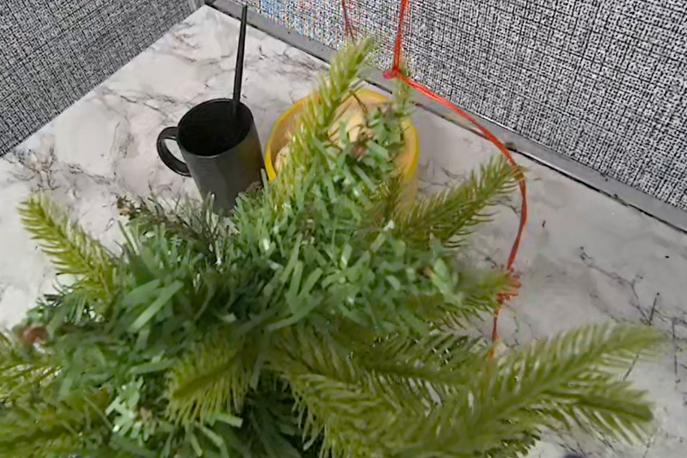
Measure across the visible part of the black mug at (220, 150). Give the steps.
Physical span: about 8.7 cm
Opposite edges: (188, 176), (254, 124)
Span in pixels = sqrt((254 - 188)^2 + (176 - 124)^2) = 84 px
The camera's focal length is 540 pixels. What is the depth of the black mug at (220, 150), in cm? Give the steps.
Depth = focal length * physical span / span in pixels = 540 * 8.7 / 84 = 55.9 cm
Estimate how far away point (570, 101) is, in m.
0.571
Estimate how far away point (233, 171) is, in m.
0.572
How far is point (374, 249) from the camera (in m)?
0.145
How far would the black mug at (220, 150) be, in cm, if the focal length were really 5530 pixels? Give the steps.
Depth = focal length * physical span / span in pixels = 5530 * 8.7 / 84 = 572.7 cm
